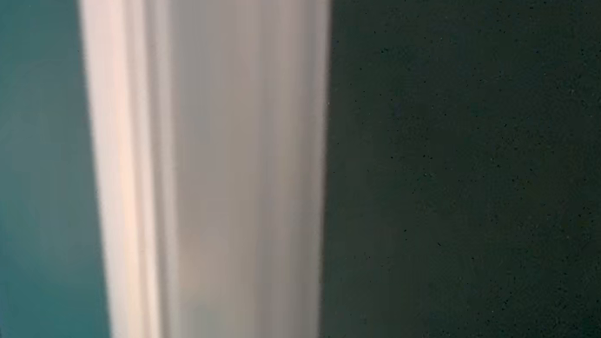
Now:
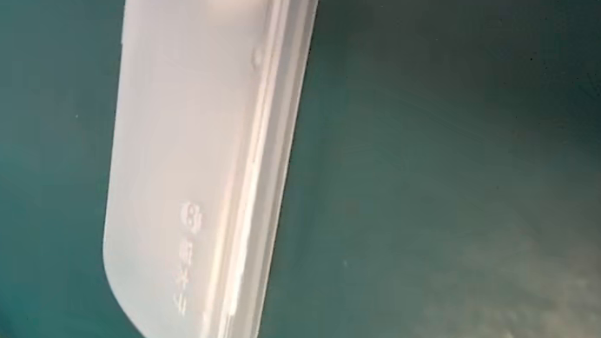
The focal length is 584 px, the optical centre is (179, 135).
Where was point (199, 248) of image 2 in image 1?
out of view
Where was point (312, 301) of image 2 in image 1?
out of view
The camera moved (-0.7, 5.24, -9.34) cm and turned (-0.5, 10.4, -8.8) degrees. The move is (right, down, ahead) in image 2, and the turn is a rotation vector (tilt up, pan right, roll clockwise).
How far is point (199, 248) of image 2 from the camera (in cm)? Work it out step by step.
In image 1: out of view, so can't triangulate
Estimated depth ≈ 19.2 cm
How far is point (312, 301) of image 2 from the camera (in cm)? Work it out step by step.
In image 1: out of view, so can't triangulate
Estimated depth ≈ 17.8 cm
